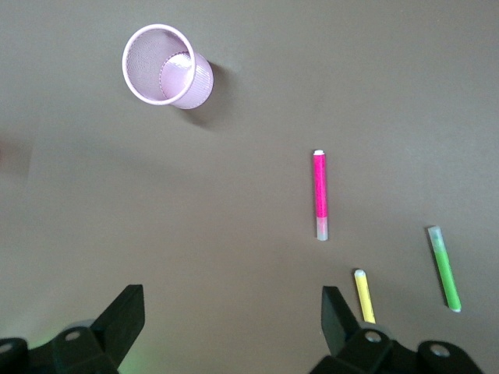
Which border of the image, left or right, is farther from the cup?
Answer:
Right
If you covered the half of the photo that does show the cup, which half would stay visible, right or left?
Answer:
Right
